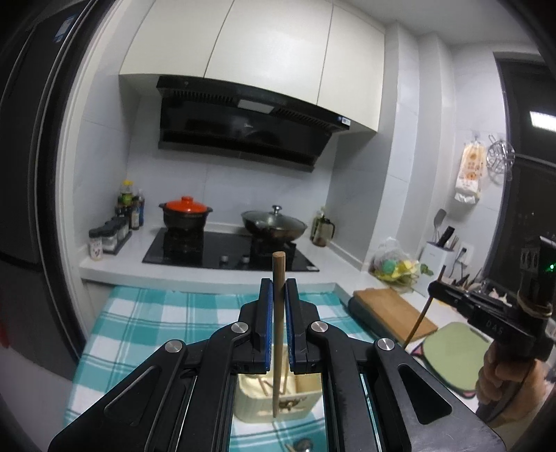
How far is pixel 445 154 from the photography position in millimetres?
783

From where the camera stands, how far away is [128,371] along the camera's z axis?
1.027 ft

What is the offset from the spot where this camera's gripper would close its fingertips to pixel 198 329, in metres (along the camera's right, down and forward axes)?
(-0.216, 0.241, 0.395)

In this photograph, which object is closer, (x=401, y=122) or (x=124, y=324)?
(x=124, y=324)

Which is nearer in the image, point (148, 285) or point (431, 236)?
point (148, 285)

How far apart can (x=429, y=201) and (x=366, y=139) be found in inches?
18.82

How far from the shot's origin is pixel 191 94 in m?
0.71

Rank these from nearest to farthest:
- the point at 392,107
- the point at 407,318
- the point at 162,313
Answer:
the point at 162,313 → the point at 407,318 → the point at 392,107

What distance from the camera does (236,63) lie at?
0.66m

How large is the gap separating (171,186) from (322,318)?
3.267ft

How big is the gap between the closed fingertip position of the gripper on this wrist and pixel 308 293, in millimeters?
744

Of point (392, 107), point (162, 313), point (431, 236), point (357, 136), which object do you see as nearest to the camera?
point (162, 313)

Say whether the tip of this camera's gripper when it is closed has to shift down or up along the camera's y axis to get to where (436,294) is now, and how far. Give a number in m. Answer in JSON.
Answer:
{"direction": "down", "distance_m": 0.036}

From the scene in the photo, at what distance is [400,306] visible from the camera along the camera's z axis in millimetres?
680

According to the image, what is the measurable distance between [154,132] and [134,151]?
0.507 ft

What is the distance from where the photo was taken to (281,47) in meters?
0.68

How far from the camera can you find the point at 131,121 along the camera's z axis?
823 millimetres

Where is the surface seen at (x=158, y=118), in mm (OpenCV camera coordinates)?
(-640, -609, 925)

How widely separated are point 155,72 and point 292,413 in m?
1.11

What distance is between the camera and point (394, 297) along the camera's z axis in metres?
0.74

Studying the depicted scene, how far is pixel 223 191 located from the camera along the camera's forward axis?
3.862ft

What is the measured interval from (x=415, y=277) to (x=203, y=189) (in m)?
1.18

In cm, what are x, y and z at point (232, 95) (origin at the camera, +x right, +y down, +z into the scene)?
(-17.3, -53.5, 71.9)

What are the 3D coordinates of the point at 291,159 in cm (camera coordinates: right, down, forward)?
(8.6, -39.4, 114.7)

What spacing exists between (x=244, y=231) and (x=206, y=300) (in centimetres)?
63.8

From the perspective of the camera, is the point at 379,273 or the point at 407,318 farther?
the point at 379,273

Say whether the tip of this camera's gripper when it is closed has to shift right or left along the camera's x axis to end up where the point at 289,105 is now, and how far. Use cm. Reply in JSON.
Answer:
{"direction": "right", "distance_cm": 5.5}
